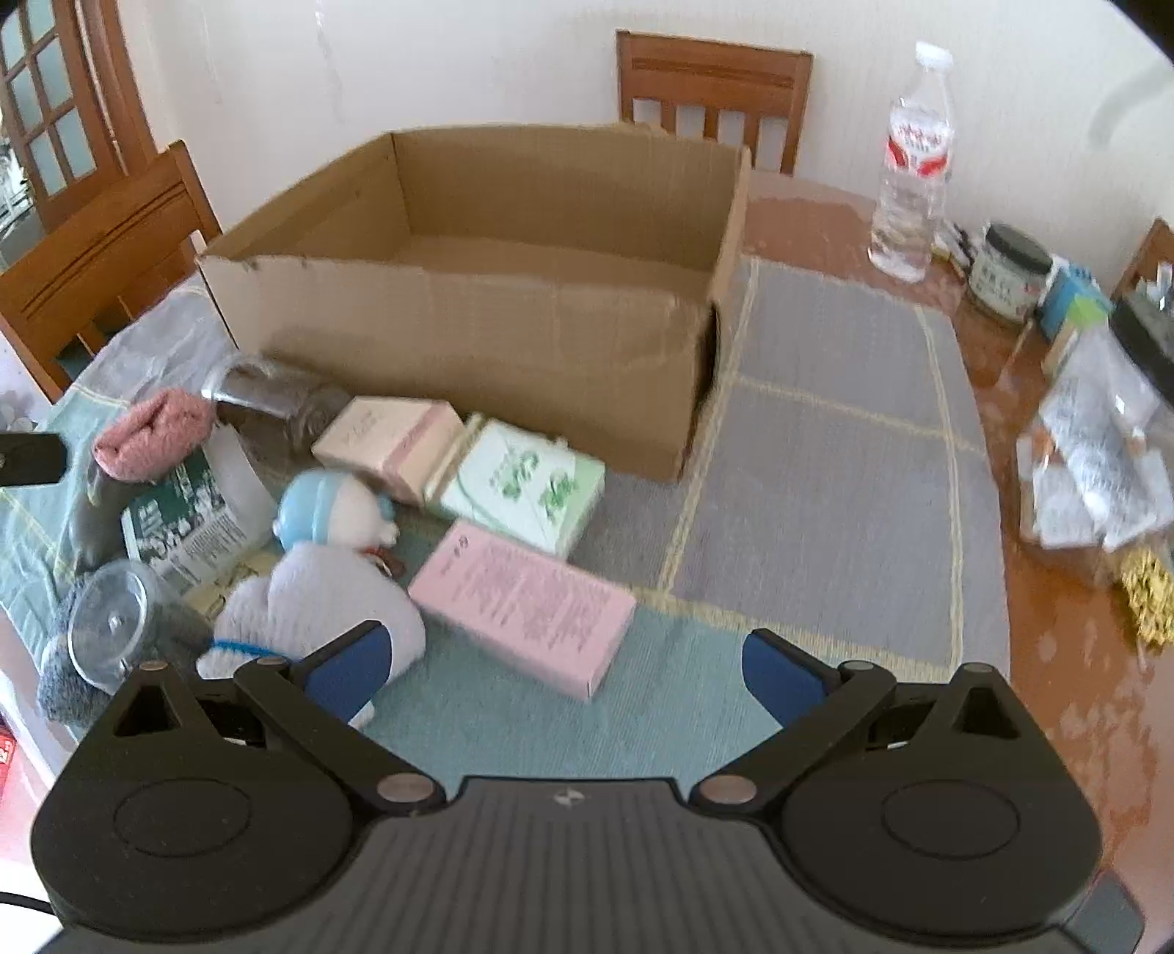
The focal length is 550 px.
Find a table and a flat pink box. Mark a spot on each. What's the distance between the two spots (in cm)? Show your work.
Table: pixel (830, 213), depth ≈ 47.3 cm
Flat pink box: pixel (522, 606), depth ≈ 19.7 cm
Offset in the image plane ≈ 45.4 cm
Depth offset = 47.3 - 19.7 = 27.6 cm
Distance = sqrt(offset in the image plane^2 + depth offset^2) = sqrt(45.4^2 + 27.6^2) = 53.1 cm
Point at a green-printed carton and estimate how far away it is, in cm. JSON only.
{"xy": [525, 489], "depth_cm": 21.8}
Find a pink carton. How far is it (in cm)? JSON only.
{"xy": [389, 445], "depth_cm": 23.0}
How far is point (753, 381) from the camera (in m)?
0.30
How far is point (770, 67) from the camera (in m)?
0.74
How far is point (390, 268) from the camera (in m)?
0.20
